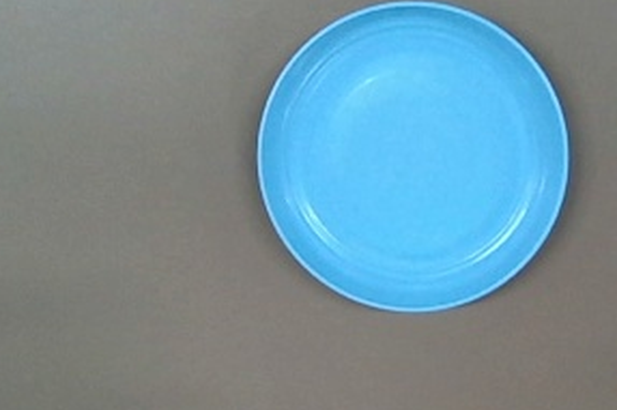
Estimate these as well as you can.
Query: Is the blue plate small enough across to fit a 5 inches opening? Answer yes or no.
Result: no
